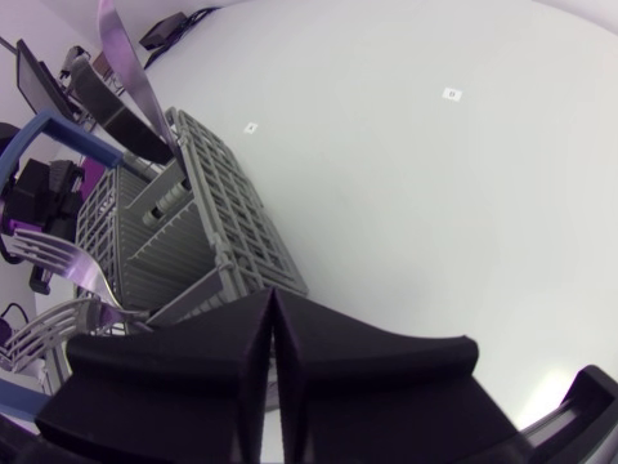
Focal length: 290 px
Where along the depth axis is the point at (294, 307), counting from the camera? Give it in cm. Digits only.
7.6
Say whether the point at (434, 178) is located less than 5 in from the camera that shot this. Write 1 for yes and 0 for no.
0
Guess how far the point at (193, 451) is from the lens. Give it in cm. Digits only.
2.9
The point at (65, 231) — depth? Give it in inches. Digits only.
8.7
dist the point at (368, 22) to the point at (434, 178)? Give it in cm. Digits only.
27.1
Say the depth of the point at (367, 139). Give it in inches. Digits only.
10.2
